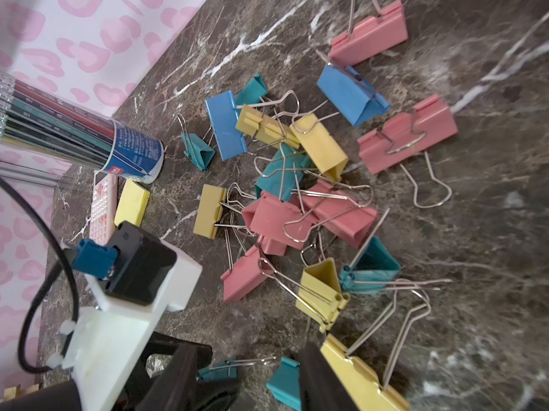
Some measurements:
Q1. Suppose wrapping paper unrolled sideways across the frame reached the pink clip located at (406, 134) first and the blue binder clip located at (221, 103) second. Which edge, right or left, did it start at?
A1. Right

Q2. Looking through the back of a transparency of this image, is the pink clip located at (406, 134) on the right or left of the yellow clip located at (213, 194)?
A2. Left

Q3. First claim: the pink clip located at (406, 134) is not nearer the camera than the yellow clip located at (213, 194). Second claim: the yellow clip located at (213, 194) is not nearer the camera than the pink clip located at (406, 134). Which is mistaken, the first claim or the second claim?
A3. The first claim

